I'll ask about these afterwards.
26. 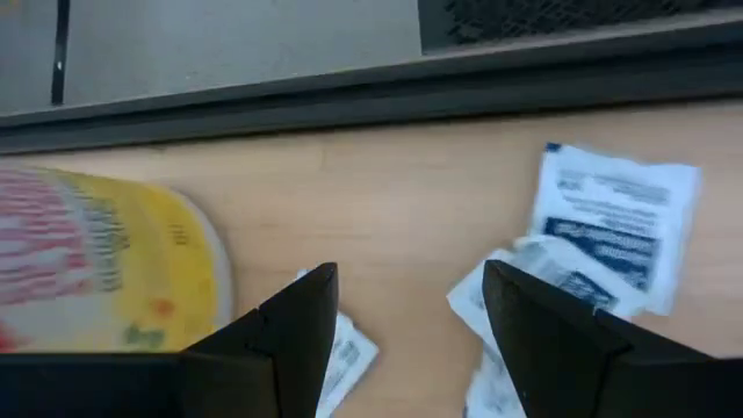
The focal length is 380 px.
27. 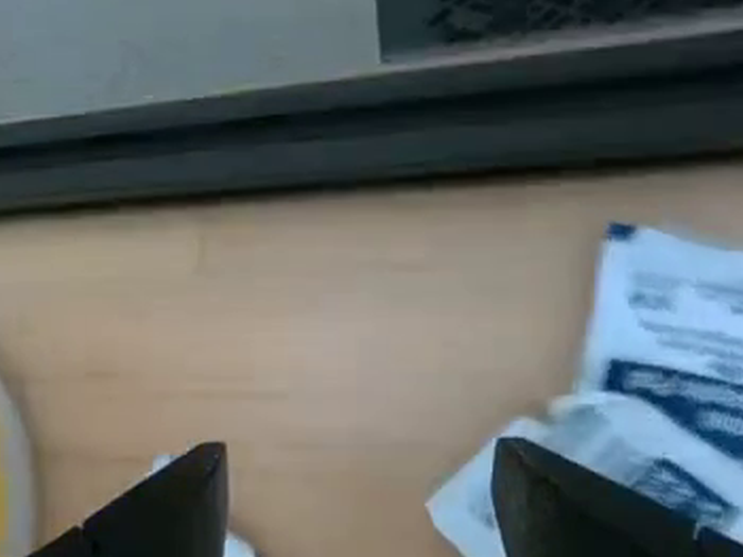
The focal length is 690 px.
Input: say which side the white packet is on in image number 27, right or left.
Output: right
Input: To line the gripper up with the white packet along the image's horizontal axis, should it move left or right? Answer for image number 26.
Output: right
